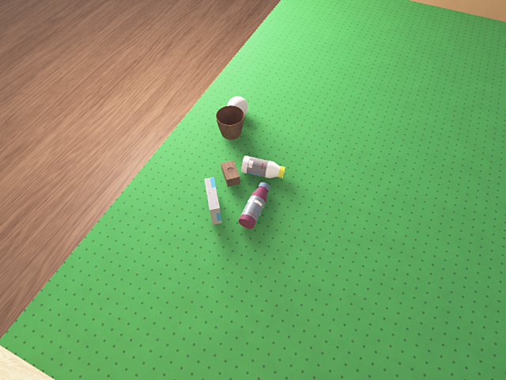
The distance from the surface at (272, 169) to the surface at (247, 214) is 6.1 inches.
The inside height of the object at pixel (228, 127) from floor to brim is 2.7 inches.
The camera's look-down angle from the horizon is 55°.
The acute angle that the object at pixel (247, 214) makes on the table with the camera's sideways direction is 67°.
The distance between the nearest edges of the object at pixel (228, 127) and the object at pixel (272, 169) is 3.6 inches.
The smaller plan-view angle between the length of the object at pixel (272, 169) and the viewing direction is 75°.
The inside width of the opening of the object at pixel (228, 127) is 3.2 inches.
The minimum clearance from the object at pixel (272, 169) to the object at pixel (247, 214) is 1.2 inches.
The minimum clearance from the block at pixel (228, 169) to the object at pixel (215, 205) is 1.4 inches.
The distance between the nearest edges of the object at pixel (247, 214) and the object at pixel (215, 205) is 1.7 inches.
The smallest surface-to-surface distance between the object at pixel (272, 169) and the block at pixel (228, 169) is 0.5 inches.
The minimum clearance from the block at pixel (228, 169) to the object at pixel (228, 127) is 3.8 inches.
